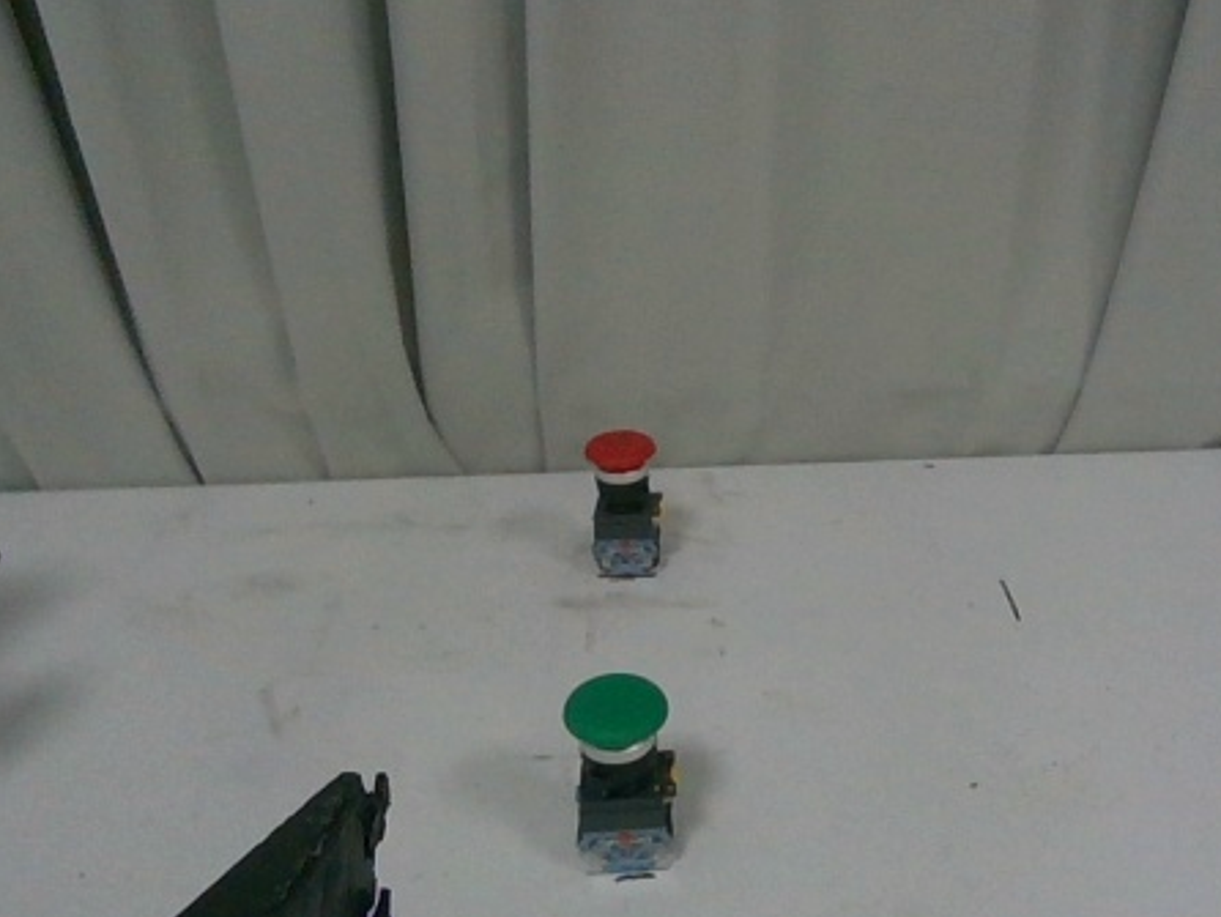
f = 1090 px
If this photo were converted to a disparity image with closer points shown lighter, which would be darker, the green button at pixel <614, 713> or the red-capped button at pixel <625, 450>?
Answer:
the red-capped button
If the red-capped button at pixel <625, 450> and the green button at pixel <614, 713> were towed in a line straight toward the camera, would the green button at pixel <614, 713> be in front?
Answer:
yes
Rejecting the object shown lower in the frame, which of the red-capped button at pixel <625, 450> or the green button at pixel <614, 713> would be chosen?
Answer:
the red-capped button
